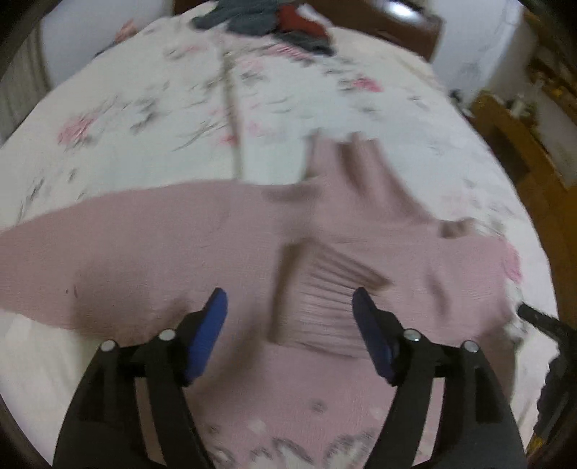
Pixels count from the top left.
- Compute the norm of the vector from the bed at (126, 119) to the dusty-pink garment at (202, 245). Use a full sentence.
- The Euclidean distance from the bed at (126, 119) to the dusty-pink garment at (202, 245) measures 28.9 cm.
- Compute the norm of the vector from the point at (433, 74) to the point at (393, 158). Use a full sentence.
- The Euclidean distance from the point at (433, 74) to the point at (393, 158) measures 120.1 cm.
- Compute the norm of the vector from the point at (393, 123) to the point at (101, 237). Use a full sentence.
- The Euclidean distance from the point at (393, 123) to the point at (101, 237) measures 53.8 cm.
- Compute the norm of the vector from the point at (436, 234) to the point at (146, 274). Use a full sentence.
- The Euclidean distance from the point at (436, 234) to the point at (146, 274) measures 33.1 cm.
